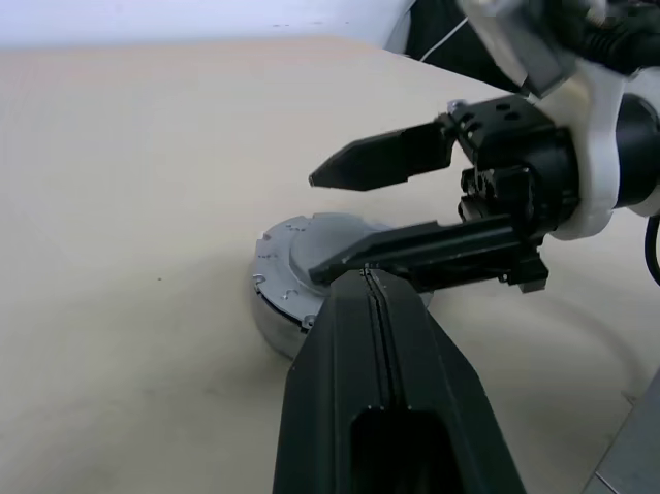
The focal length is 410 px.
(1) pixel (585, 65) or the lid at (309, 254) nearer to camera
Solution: Pixel (585, 65).
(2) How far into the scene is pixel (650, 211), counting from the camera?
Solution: 0.160 metres.
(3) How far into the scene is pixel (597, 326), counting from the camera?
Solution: 0.235 metres.
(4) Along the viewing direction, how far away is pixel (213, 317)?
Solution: 0.205 metres.
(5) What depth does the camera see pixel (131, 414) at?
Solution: 0.160 metres.
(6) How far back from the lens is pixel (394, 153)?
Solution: 0.198 metres.
